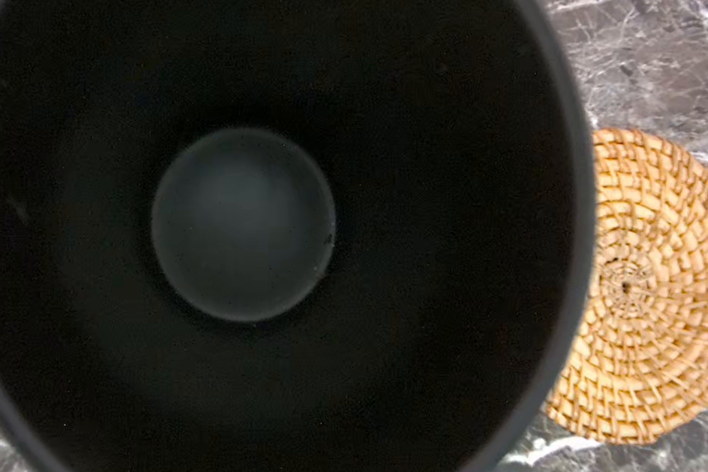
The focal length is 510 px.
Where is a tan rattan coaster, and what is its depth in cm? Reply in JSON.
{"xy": [664, 333], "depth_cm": 18.6}
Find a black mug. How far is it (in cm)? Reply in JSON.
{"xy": [263, 186], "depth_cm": 15.7}
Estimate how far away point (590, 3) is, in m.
0.194
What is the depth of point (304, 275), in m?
0.156
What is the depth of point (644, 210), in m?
0.186
